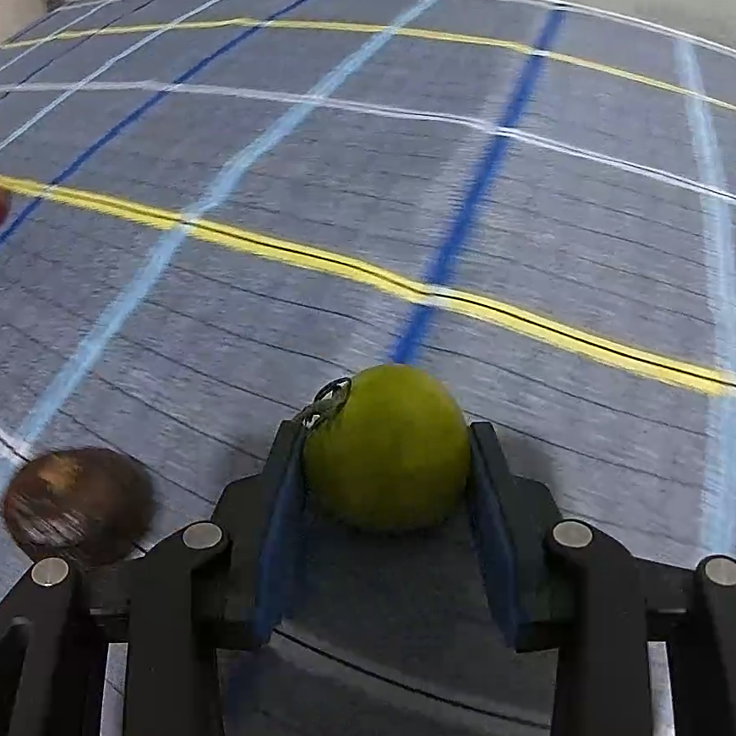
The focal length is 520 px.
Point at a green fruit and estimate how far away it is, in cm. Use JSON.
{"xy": [385, 462], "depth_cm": 9.6}
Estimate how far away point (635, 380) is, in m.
0.142
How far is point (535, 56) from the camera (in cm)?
29.0
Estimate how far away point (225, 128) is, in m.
0.245
